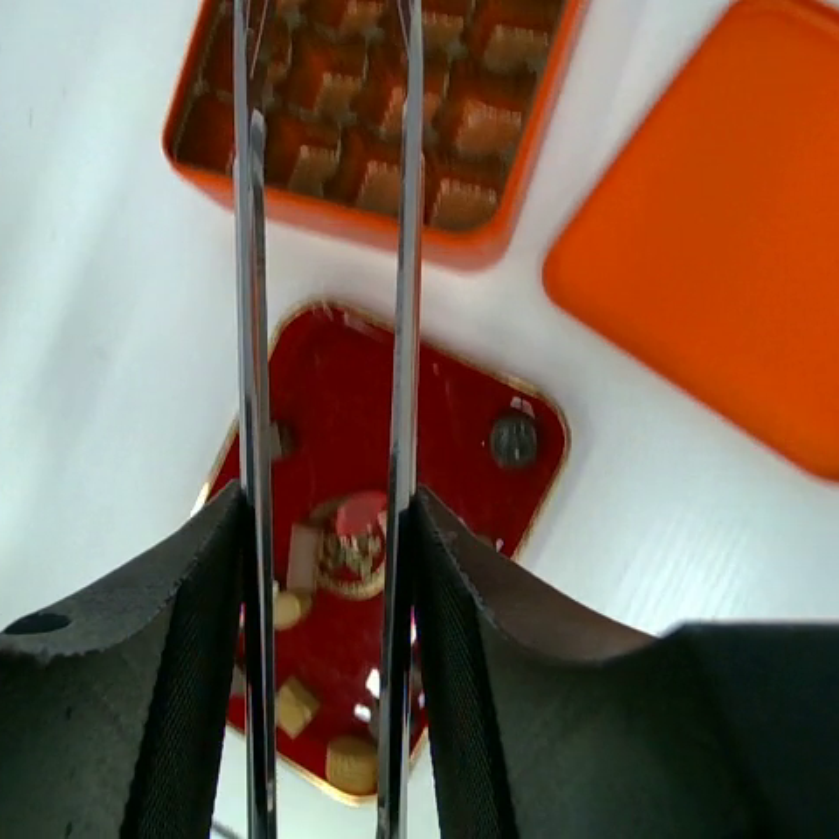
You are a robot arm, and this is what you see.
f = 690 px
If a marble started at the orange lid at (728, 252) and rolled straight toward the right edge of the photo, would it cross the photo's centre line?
No.
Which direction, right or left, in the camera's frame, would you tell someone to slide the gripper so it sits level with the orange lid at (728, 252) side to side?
Right.
